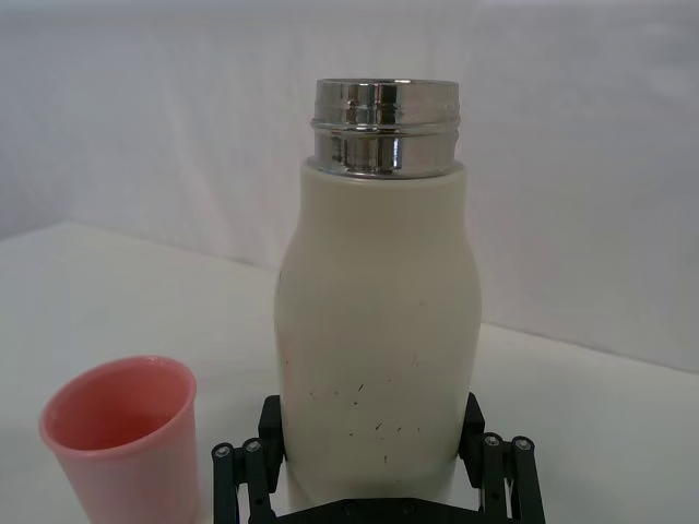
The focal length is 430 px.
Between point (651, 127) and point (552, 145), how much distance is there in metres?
0.067

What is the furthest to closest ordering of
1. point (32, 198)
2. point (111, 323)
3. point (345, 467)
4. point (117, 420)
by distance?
point (32, 198)
point (111, 323)
point (117, 420)
point (345, 467)

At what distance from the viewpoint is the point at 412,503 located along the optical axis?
0.124m

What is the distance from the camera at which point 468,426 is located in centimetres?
15.3

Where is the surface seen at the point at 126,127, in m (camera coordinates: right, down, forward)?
(-0.282, -0.177, 0.532)

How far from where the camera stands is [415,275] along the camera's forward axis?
11.2cm

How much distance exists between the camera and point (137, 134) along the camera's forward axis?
52.9 cm

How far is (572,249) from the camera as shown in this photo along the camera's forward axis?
37.0cm

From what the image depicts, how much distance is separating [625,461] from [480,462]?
0.205 metres

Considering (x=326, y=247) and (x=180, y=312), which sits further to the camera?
(x=180, y=312)

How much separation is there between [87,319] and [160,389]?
0.246 m

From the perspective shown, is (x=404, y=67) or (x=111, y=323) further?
(x=111, y=323)

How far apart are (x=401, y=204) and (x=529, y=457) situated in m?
0.099

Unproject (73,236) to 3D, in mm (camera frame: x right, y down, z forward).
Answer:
(-405, -47, 619)

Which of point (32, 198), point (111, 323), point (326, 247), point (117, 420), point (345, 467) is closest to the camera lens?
point (326, 247)

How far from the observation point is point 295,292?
12.1cm

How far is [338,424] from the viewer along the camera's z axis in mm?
129

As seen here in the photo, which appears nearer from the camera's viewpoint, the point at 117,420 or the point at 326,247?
the point at 326,247

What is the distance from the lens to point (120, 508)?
197 mm

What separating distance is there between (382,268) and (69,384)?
19.0 centimetres

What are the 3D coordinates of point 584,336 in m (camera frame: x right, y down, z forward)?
(0.216, 0.063, 0.397)

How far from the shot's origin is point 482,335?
1.368 feet
